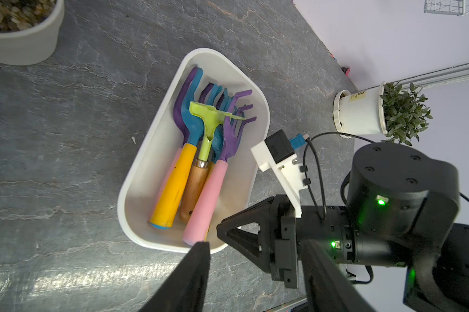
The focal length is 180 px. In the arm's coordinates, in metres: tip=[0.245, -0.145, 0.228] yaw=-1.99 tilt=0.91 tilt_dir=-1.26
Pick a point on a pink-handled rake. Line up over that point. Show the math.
Pink-handled rake: pixel (207, 201)
Spot straight below the gripper: (253, 250)
Offset right in the picture ~ 0.056 m (measured in the arm's xy plane; from this camera angle, the point appears left of the landing spot)
Offset up in the picture ~ -0.002 m
Picture right, in the arm's axes = (cos(yaw), sin(yaw)) = (cos(-1.99), sin(-1.99)) = (-0.407, -0.913)
Picture up, in the arm's axes = (-sin(yaw), cos(yaw)) = (0.913, -0.407)
Move = offset right * picture right + offset up * picture up = 0.056 * (-0.407, -0.913) + (-0.002) * (0.913, -0.407) = (-0.025, -0.050) m
Target = tip + move = (0.245, -0.145) + (-0.025, -0.050) = (0.220, -0.195) m
Distance to move = sqrt((-0.025)**2 + (-0.050)**2) = 0.056 m
Lined up to begin with (within 0.02 m)? 0.056 >= 0.02, so no
